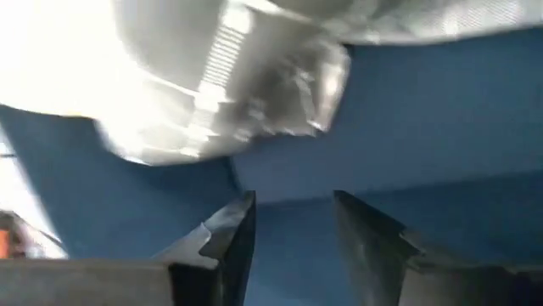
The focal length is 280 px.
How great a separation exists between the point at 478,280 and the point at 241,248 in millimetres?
52

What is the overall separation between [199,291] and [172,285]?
0.036ft

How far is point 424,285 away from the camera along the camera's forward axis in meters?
0.055

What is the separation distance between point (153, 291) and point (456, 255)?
0.191ft

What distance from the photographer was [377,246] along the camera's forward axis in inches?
2.89

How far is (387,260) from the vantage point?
0.069 m

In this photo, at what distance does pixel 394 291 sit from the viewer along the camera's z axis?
0.066m

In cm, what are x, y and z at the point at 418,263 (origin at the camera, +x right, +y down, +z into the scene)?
(3.2, 2.3, 5.8)

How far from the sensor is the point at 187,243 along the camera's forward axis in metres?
0.062

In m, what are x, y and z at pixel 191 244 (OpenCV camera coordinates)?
(-0.018, 0.020, 0.061)

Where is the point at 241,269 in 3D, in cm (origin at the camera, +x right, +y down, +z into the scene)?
(-0.8, 3.2, 7.6)

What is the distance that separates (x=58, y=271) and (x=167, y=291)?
0.53 inches

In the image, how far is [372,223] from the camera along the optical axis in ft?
0.251

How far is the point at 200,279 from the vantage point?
0.142 feet

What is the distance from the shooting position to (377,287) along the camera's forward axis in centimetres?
7.4

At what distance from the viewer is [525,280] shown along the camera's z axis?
0.036m
